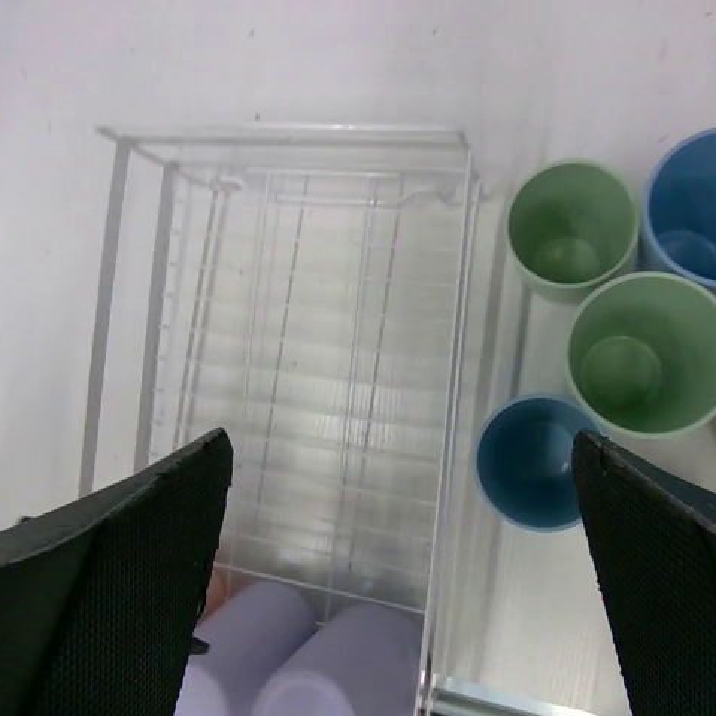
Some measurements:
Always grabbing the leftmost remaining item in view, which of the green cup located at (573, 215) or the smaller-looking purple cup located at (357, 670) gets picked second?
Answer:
The green cup
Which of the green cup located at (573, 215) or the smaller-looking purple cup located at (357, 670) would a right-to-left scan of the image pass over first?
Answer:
The green cup
